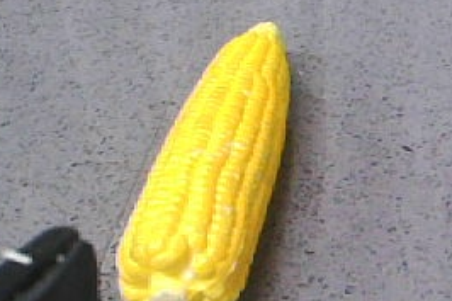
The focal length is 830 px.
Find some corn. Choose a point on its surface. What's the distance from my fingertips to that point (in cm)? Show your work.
Where the fingertips would meet: at (371, 281), depth ≈ 11.7 cm
Corn: at (187, 249), depth ≈ 29.2 cm
Forward = object depth - fingertip depth = 29.2 - 11.7 = 17.5 cm
Right of the fingertips ≈ -5.9 cm
Down from the fingertips ≈ 3.7 cm
Straight-line distance = sqrt(forward^2 + right^2 + down^2) = sqrt(17.5^2 + (-5.9)^2 + 3.7^2) = 18.8 cm
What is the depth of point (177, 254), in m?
0.290
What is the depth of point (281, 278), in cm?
33.8
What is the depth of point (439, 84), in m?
0.443
